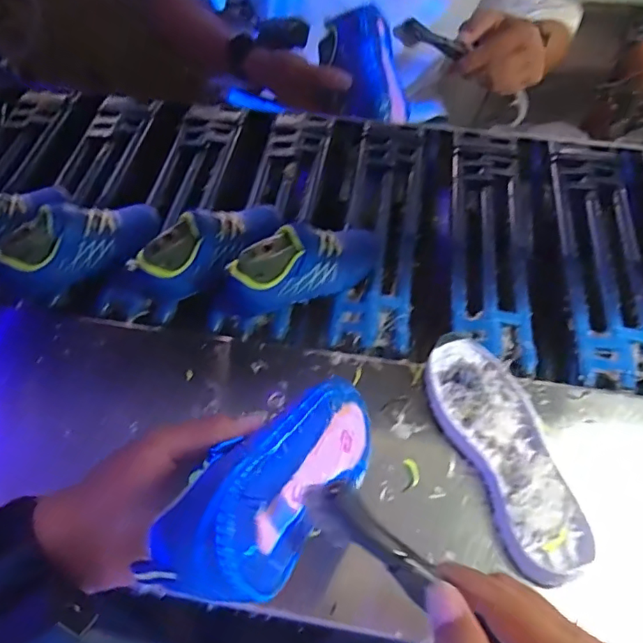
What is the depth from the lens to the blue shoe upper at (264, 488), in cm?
29.0
